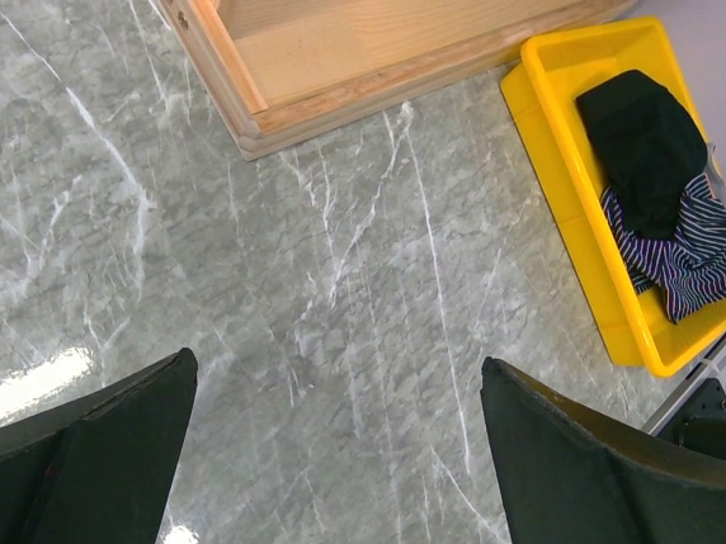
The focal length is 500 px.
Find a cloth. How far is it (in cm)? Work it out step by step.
Pixel: (647, 145)
Endpoints: (620, 75), (678, 216)
Size in the image = √((678 − 620)² + (216 − 75)²) = 152 px
Physical size ≈ 17.6 cm
Distance from the camera = focal length × physical size ÷ size in the image = 500 × 17.6 ÷ 152 = 57.9 cm
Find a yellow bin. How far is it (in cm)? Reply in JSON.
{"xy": [564, 64], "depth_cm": 57.4}
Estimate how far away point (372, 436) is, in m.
0.422
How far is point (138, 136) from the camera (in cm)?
37.4
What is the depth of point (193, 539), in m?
0.351
